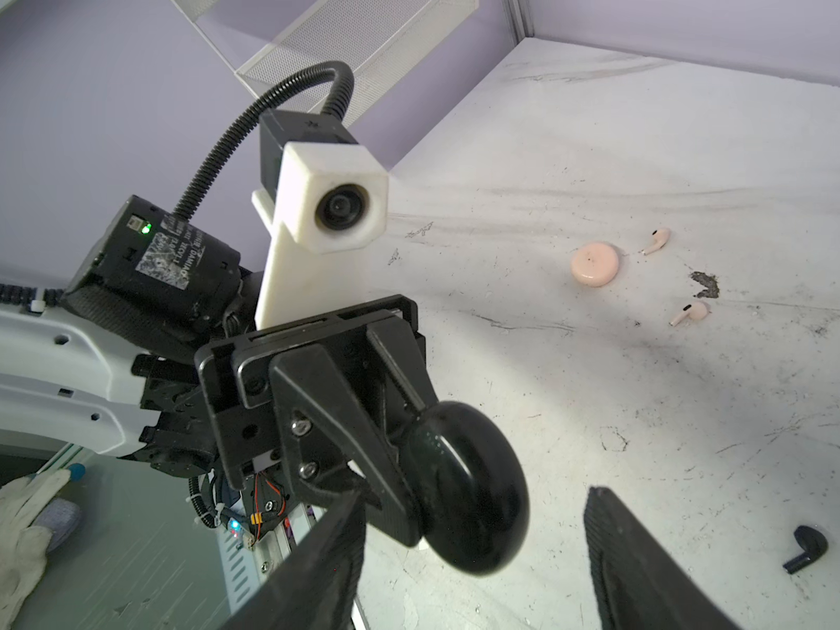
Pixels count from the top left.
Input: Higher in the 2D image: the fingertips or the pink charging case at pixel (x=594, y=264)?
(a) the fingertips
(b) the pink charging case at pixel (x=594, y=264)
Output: (b)
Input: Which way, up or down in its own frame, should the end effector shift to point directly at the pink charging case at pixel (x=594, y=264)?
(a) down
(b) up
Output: (a)
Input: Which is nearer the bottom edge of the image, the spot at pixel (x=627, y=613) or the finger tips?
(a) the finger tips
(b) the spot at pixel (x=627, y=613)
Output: (b)
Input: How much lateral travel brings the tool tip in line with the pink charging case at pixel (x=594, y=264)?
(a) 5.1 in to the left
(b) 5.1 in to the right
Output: (b)
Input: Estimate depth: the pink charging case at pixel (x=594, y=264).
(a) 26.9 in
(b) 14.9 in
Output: (b)
